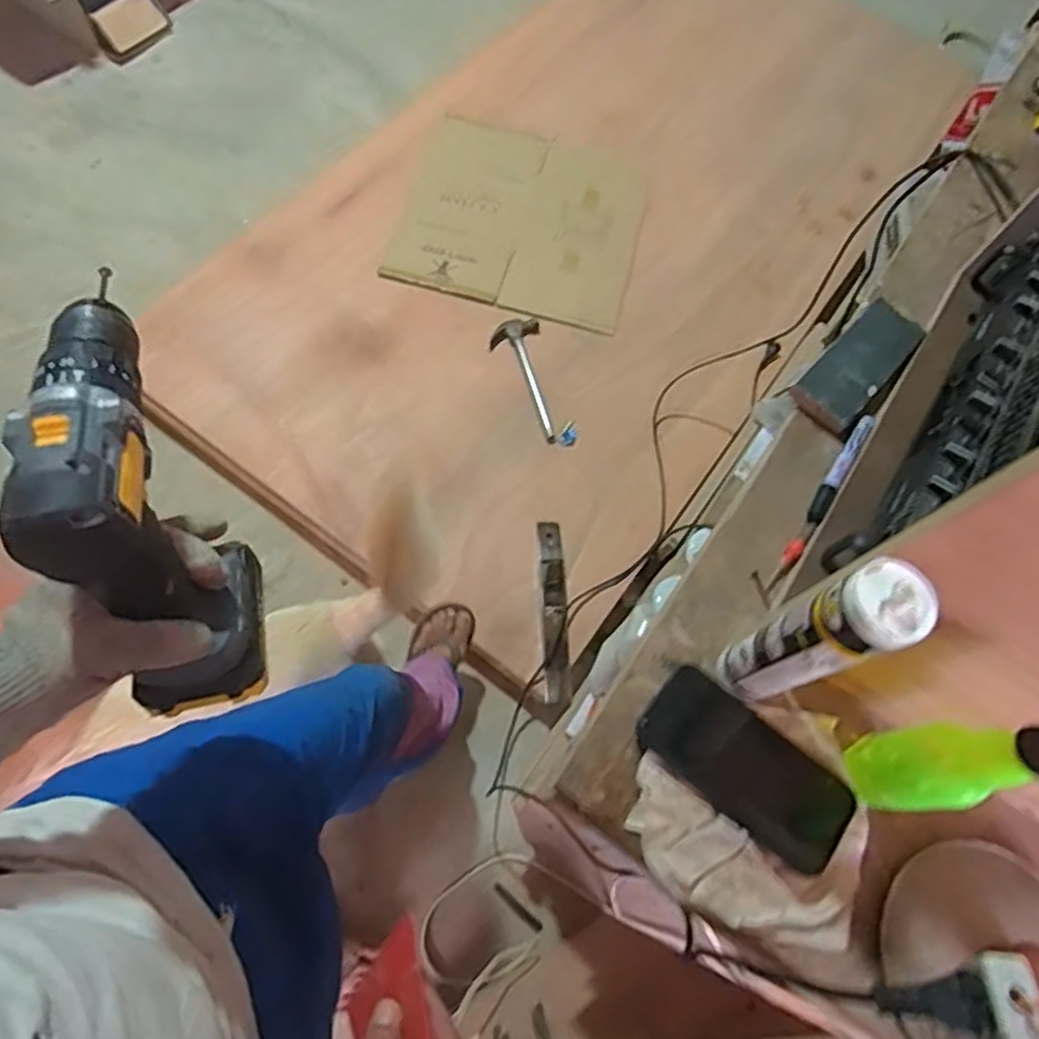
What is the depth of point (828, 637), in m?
0.469
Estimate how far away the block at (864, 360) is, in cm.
72.5
